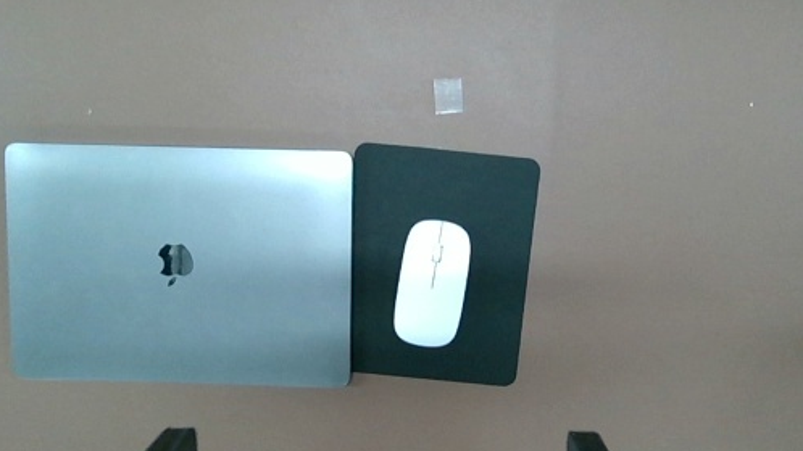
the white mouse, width 5.7 centimeters
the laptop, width 20.7 centimeters
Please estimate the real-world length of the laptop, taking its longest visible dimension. 29.9 centimeters
